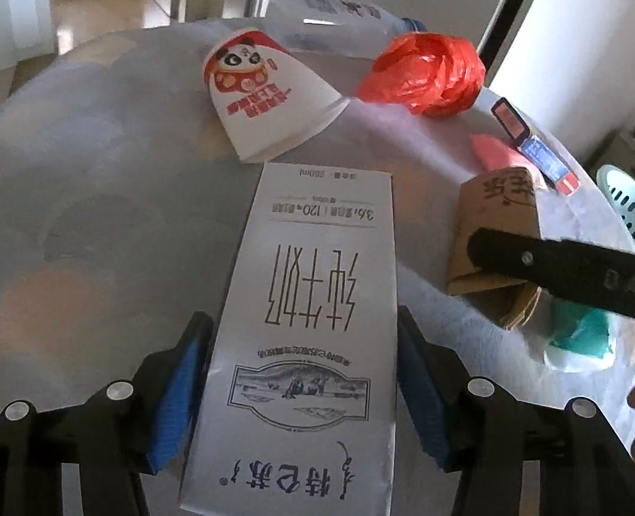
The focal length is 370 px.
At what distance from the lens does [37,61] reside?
1389 mm

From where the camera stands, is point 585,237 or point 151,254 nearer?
point 151,254

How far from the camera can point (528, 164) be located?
243mm

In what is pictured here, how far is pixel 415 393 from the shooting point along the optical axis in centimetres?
9.0

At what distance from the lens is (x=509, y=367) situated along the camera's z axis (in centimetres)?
17.1

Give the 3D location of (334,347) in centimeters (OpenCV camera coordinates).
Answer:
(0.5, 2.5, 10.1)

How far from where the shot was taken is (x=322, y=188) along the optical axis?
0.431 feet

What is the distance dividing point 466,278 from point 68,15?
294.6cm

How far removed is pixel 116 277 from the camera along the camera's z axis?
14.5 centimetres

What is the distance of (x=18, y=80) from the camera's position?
1.268 m

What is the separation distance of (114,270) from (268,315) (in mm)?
86

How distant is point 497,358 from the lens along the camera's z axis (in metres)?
0.173

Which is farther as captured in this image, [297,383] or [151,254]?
[151,254]

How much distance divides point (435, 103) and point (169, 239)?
224 mm

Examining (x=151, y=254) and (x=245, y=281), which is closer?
(x=245, y=281)

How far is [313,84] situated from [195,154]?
0.082m

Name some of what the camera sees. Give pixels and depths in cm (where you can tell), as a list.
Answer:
- table (20, 213): 14.4 cm
- milk carton (312, 327): 10.4 cm
- panda paper cup (270, 107): 18.9 cm
- clear bottle (333, 23)

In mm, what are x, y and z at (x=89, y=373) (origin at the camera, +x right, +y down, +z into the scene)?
(-88, 47, 120)
